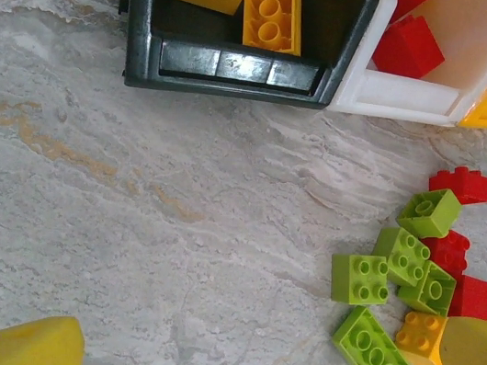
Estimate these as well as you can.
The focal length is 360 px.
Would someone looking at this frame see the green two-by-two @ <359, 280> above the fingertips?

yes

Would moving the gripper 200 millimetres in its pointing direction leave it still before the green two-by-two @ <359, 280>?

no

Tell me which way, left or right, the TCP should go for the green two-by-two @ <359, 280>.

right

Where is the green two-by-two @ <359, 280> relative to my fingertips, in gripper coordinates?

64 millimetres right, 74 millimetres down and 120 millimetres forward

